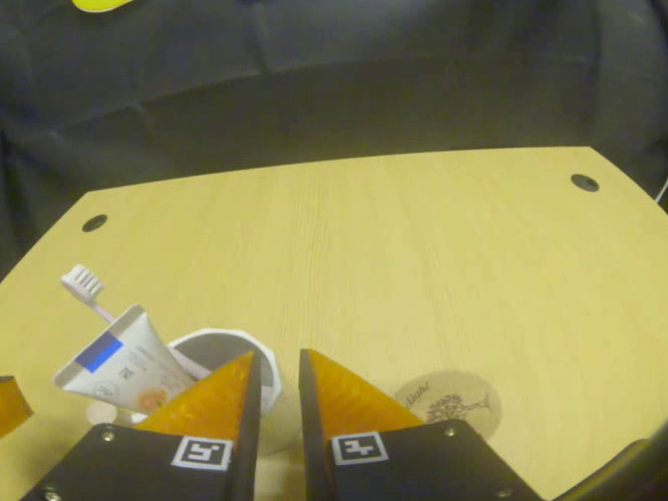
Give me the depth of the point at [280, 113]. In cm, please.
approximately 50.9 centimetres
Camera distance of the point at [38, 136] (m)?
approximately 0.520 metres
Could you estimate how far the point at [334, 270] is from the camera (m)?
approximately 0.321 metres
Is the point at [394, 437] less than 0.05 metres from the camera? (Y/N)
N
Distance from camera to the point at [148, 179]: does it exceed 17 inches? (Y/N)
Y
